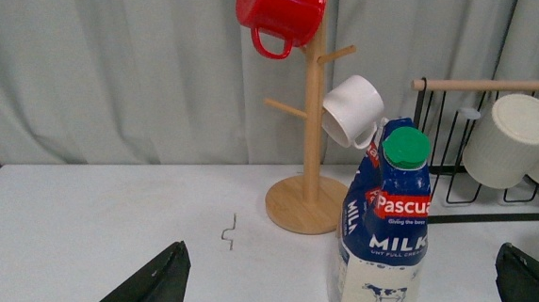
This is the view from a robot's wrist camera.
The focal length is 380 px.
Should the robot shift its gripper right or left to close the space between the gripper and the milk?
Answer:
right
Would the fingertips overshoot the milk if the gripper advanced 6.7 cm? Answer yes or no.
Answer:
no
